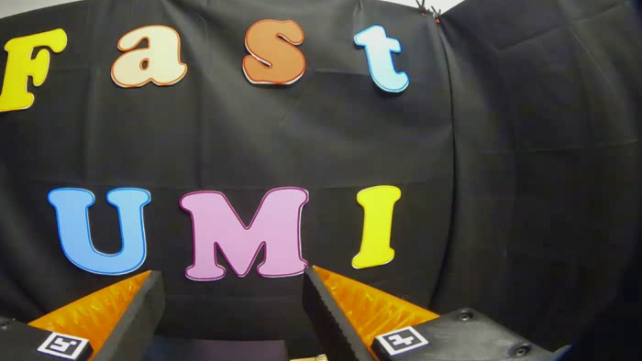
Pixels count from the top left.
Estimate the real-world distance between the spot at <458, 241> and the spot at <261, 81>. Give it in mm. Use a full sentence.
The 3D distance between the spot at <458, 241> and the spot at <261, 81> comes to 932mm.
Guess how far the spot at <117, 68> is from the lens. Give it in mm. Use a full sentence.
From the viewpoint of this photo, the spot at <117, 68> is 637mm away.
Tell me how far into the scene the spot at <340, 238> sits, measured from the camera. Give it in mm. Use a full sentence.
The picture puts the spot at <340, 238> at a depth of 856mm.
